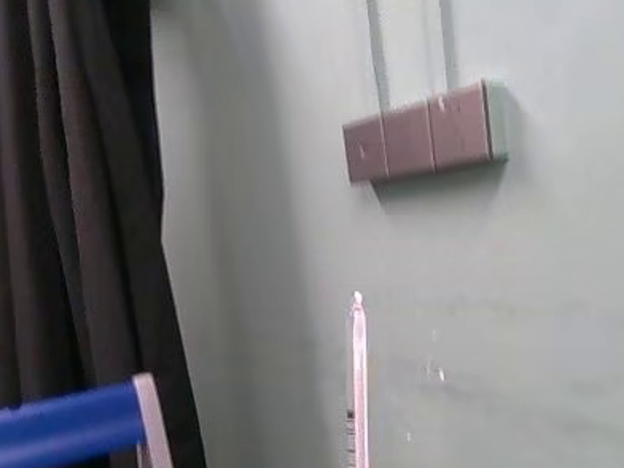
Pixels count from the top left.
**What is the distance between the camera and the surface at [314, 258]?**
110.8cm

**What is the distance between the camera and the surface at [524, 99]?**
74.0cm

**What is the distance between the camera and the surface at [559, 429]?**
73.5cm

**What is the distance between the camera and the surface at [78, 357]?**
116.5cm

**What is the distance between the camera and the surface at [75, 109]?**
103.3cm

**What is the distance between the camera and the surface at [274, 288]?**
123.0cm

